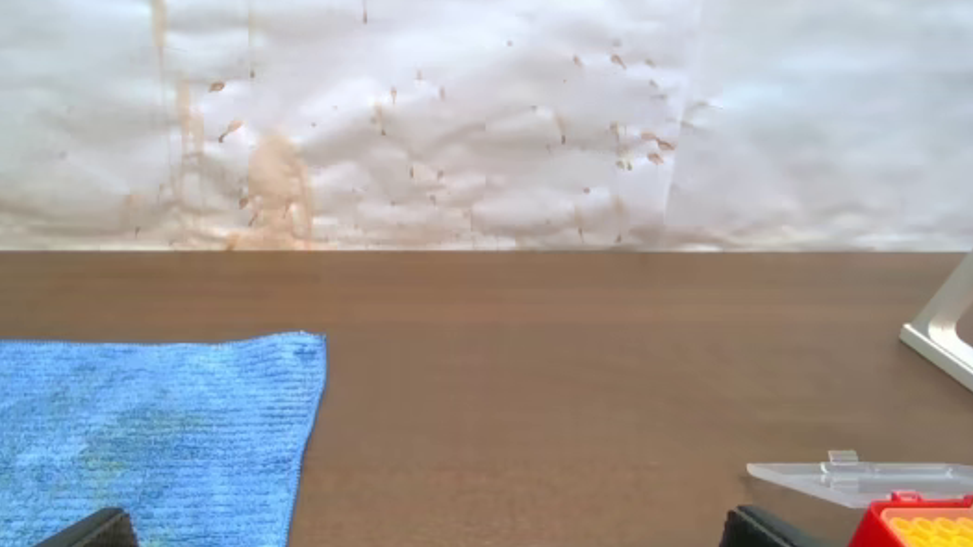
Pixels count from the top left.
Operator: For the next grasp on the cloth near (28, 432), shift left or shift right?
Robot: Left
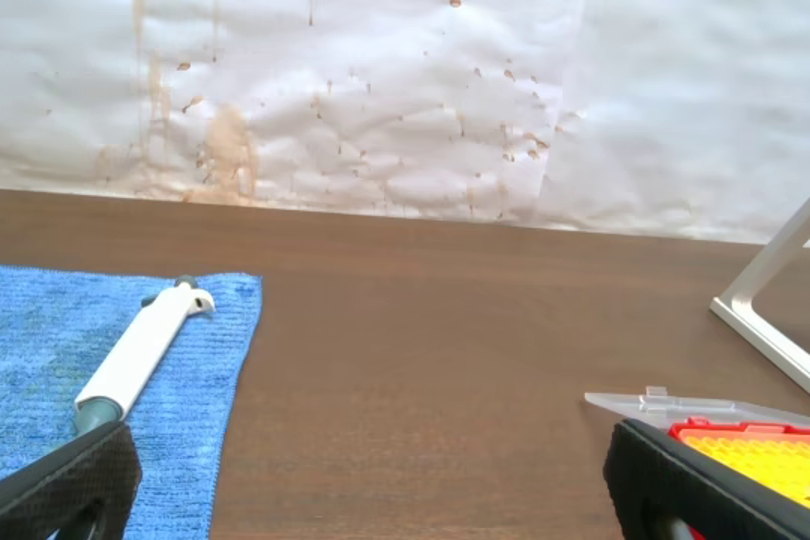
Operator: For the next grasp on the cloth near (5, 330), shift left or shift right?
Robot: Left
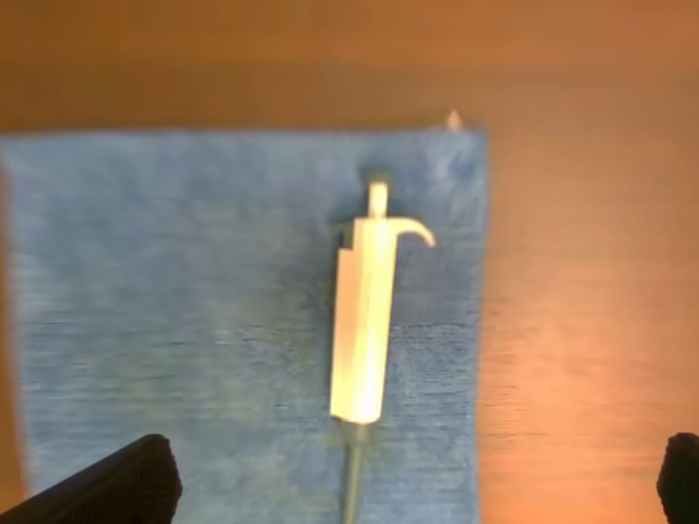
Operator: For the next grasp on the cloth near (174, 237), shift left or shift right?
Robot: Left
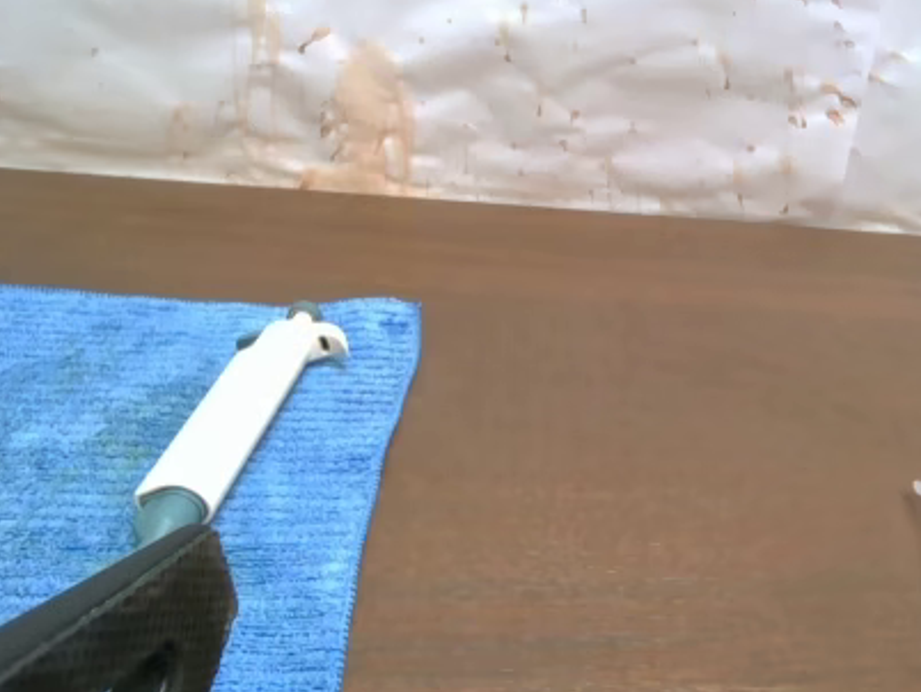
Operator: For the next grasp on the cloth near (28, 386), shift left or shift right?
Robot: Left
